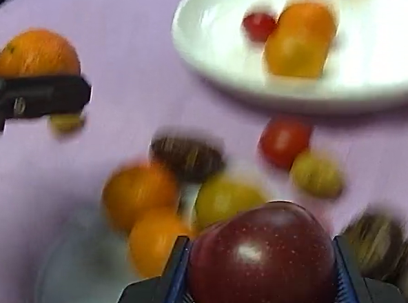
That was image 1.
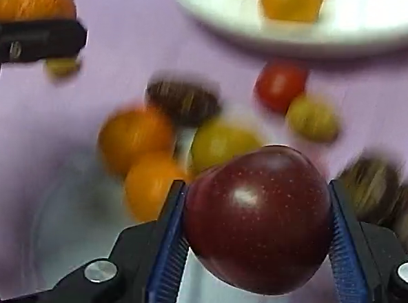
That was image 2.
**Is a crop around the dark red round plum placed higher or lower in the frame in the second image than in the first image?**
higher

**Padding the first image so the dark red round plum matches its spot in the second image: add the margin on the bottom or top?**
bottom

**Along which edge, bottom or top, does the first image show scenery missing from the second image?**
top

